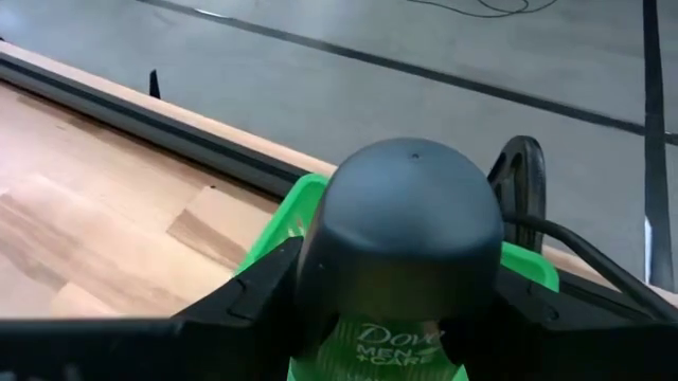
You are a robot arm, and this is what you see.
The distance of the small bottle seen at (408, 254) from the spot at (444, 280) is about 0.8 cm.
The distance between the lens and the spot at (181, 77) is 173.2 cm.
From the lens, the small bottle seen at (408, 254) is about 6.1 cm away.
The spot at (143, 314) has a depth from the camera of 18.1 cm.
